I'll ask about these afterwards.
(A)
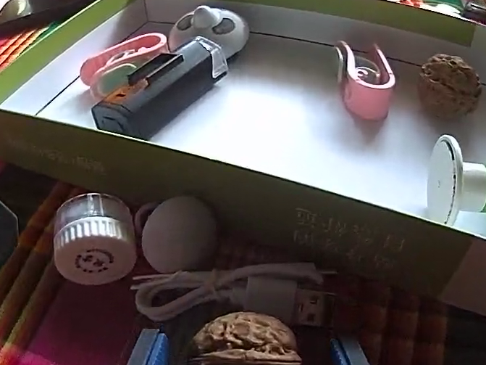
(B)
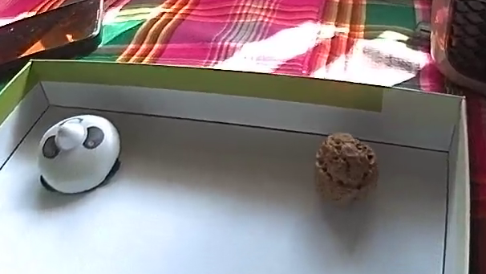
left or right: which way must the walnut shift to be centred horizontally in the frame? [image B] Left
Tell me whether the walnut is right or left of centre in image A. Right
